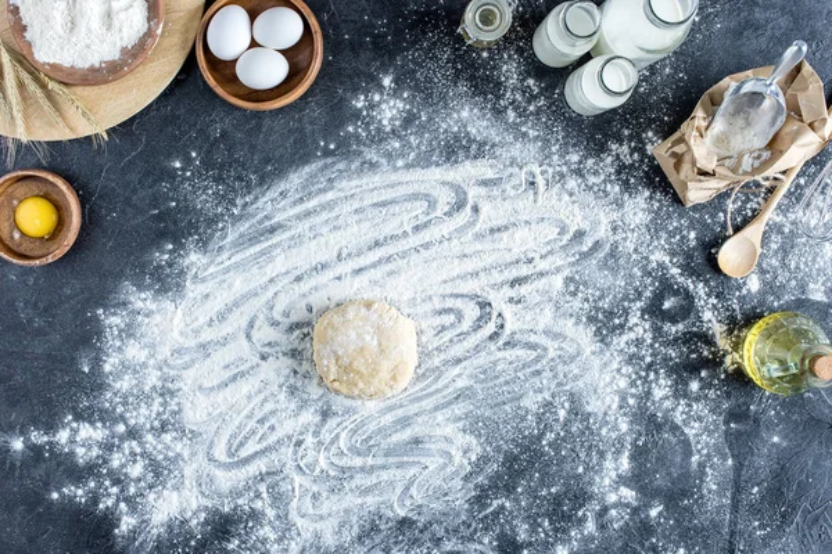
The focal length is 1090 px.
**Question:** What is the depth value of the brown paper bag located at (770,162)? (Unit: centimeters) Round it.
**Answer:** Roughly 117 centimeters.

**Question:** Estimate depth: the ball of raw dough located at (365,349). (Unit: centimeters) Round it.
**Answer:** Roughly 118 centimeters.

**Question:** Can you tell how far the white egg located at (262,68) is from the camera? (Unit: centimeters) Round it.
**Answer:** I'd estimate 116 centimeters.

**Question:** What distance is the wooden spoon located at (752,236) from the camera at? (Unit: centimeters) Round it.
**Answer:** I'd estimate 123 centimeters.

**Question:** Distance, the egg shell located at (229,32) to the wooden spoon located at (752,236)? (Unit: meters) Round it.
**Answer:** They're about 0.62 meters apart.

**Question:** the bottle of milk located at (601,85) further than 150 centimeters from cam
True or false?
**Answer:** false

